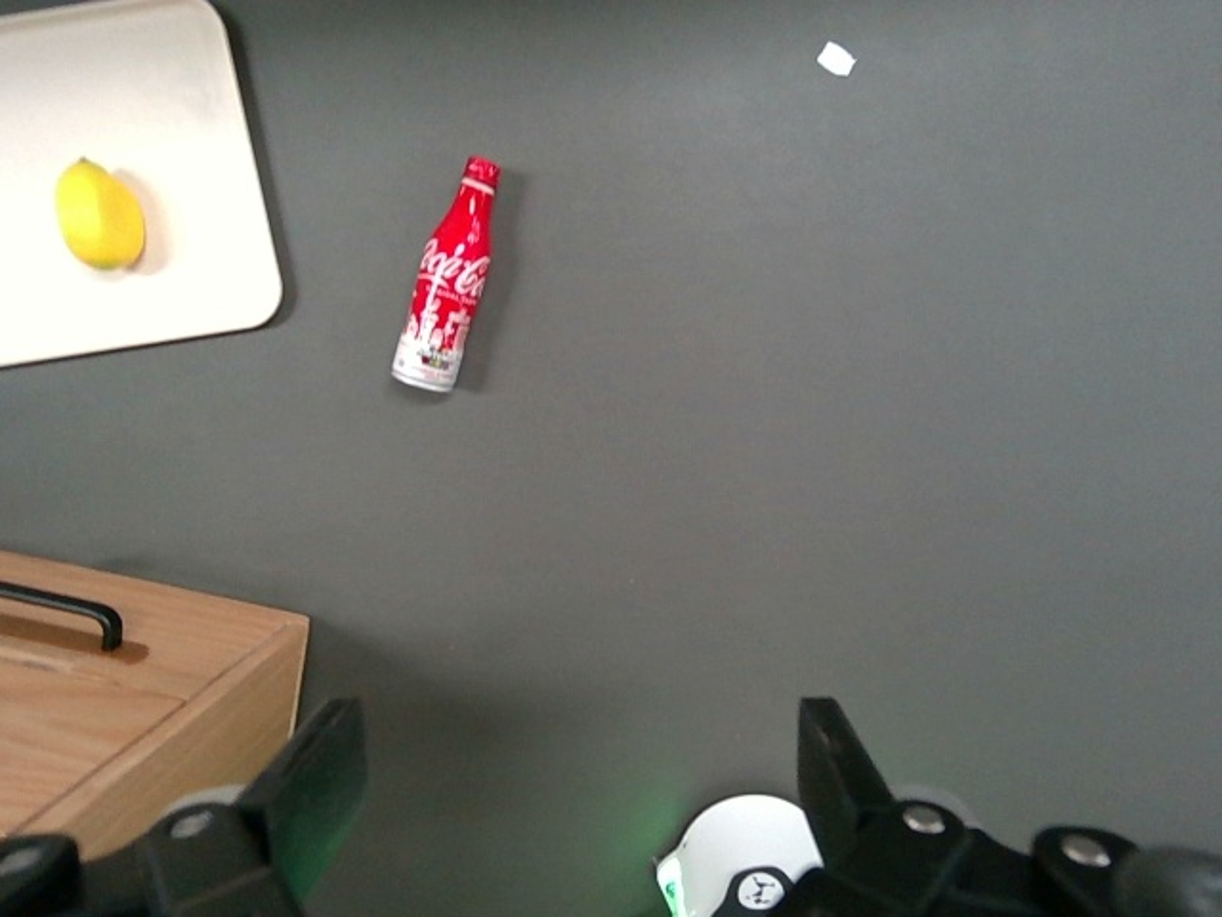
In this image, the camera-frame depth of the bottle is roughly 0.580 m.
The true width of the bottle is 0.052 m.
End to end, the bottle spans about 0.189 m.
